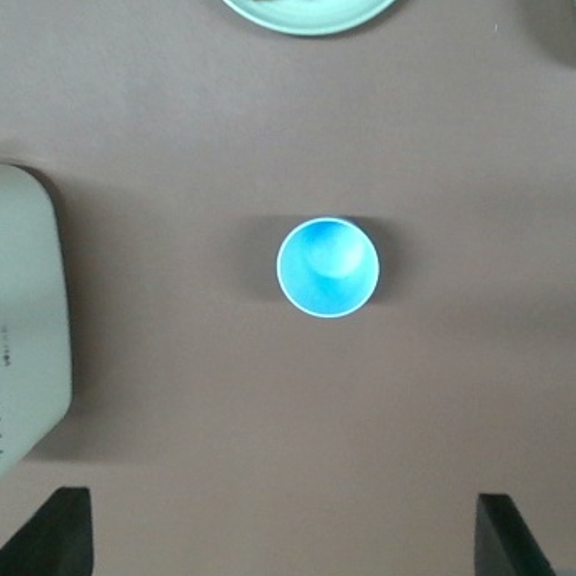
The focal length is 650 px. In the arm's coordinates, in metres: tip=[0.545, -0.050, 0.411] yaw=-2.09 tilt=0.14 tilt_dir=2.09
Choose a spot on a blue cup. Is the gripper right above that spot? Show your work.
Blue cup: pixel (326, 259)
Where the gripper would land: (347, 255)
Offset right in the image ≈ -0.019 m
Offset up in the image ≈ -0.004 m
Image right, in the arm's axes = (cos(yaw), sin(yaw)) = (cos(-2.09), sin(-2.09)) = (-0.496, -0.868)
Image up, in the arm's axes = (-sin(yaw), cos(yaw)) = (0.868, -0.496)
Move = offset right × image right + offset up × image up = -0.019 × (-0.496, -0.868) + (-0.004) × (0.868, -0.496) = (0.006, 0.018) m
New position = tip + move = (0.545, -0.050) + (0.006, 0.018) = (0.551, -0.032) m
Length of the move = √(0.006² + 0.018²) = 0.019 m
Lined up (within 0.02 m)? 0.019 < 0.02, so yes
